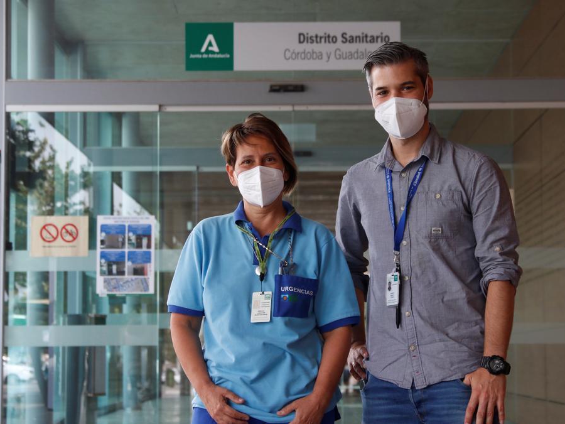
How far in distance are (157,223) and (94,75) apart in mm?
1236

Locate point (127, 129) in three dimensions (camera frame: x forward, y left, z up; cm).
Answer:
(633, 118, 62)

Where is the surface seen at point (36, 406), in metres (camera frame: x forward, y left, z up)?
(6.24, 1.83, -1.45)

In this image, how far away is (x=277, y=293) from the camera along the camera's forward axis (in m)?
2.18

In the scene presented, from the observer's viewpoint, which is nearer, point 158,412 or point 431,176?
point 431,176

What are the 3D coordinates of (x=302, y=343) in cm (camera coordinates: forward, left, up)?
(223, -5, -35)

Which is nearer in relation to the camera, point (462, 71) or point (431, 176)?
point (431, 176)

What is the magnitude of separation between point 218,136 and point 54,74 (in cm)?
135

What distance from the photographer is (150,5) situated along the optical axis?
6.47 meters

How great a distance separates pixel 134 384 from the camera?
20.1 feet

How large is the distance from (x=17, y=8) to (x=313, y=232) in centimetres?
499

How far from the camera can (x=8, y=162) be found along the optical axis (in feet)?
20.7

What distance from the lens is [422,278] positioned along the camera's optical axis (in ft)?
7.35

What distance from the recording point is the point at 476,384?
6.79 ft

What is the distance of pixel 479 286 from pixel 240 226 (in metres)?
0.68

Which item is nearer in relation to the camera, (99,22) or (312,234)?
(312,234)

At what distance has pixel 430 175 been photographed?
7.59ft

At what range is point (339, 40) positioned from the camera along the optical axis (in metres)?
6.33

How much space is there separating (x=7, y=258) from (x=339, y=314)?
455cm

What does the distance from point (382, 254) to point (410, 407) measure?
429 millimetres

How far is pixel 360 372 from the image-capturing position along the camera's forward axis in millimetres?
2449
